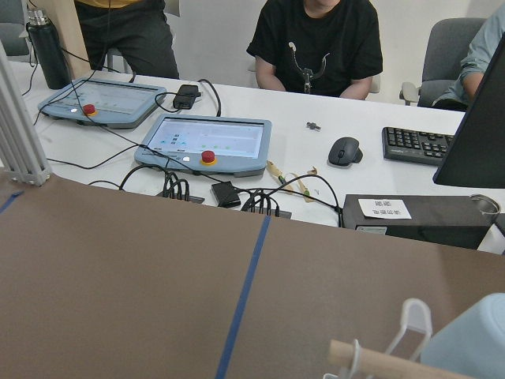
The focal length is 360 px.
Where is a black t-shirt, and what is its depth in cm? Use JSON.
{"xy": [346, 33], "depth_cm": 138.3}
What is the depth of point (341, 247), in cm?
51.4
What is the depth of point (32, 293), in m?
0.444
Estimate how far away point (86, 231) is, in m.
0.526
